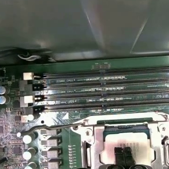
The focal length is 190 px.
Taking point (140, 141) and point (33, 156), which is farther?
point (33, 156)

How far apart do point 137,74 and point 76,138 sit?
84mm

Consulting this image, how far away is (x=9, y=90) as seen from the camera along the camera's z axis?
0.190 metres

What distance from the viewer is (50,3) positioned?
0.242 feet

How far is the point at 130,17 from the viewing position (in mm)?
83

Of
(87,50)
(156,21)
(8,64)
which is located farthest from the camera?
(8,64)

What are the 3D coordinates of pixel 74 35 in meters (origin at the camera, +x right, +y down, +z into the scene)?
(-0.006, -0.030, 0.112)

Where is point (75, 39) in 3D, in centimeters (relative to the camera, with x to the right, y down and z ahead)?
(-0.6, -2.9, 12.3)

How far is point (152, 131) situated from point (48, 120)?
0.098 metres

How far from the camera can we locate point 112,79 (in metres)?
0.174

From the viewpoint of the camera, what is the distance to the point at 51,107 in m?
0.182

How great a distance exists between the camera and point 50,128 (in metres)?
0.179

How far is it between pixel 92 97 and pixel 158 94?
0.204 feet

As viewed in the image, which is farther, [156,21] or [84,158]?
[84,158]

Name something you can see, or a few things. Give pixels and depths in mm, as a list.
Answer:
- cpu cover (91,149): 171 mm
- thin metal locking lever (54,128): 178 mm

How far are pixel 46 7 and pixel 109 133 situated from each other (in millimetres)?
125

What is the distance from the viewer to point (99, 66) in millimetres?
177

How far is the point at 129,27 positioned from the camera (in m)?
0.097
